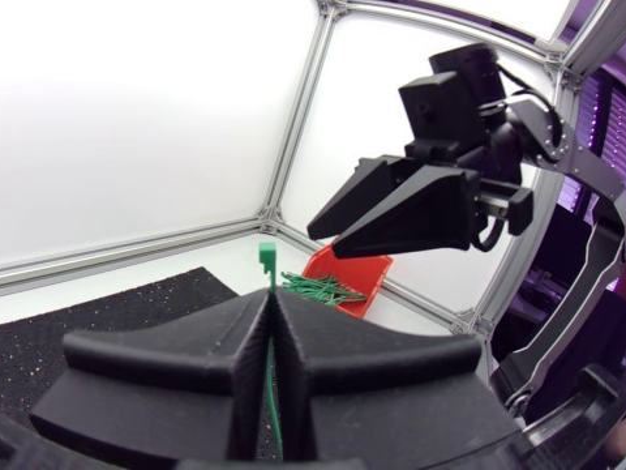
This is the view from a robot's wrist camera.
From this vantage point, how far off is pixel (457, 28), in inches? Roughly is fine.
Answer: Approx. 23 in
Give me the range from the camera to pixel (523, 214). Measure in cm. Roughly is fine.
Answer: Approx. 13 cm
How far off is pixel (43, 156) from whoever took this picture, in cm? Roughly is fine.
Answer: Approx. 31 cm
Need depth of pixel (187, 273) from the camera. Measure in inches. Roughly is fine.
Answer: Approx. 22 in
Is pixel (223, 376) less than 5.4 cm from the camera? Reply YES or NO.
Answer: YES
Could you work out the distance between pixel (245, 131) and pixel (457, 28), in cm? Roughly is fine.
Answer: Approx. 65 cm
